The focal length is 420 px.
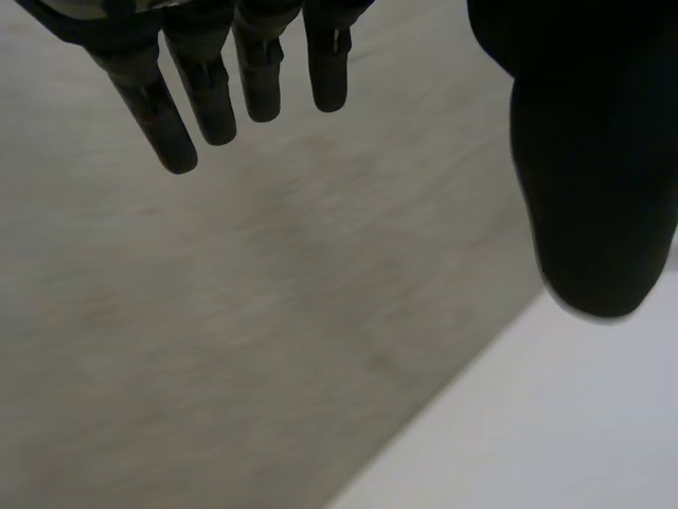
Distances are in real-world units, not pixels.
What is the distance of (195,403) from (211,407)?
0.022 metres

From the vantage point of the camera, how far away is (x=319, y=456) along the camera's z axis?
0.605 m

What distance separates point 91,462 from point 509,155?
0.869 m

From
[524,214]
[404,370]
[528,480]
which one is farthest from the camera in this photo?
[524,214]

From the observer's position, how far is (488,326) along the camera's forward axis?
0.754 meters

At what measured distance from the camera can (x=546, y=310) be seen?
2.381 ft

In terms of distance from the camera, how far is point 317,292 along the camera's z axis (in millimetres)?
649

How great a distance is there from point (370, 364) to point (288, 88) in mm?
472

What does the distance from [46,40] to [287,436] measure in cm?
64.8

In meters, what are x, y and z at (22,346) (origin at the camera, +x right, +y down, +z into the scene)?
(-0.386, 0.107, 0.501)

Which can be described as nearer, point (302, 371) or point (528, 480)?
point (528, 480)

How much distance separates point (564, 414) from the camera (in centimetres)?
46.3

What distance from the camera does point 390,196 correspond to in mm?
728

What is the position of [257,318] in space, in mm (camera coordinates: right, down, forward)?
(-120, 88, 609)

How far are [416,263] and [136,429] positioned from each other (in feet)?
1.600

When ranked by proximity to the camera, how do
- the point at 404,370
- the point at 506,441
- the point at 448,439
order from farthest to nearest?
1. the point at 404,370
2. the point at 448,439
3. the point at 506,441

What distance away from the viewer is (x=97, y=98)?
22.91 inches

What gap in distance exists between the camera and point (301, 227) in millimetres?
658

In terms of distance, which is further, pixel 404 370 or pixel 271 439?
pixel 404 370

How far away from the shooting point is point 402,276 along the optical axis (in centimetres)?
70.8

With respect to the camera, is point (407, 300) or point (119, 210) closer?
point (119, 210)

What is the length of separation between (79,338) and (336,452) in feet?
1.262

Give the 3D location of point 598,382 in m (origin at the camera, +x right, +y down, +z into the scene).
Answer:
(0.298, 0.143, 0.476)
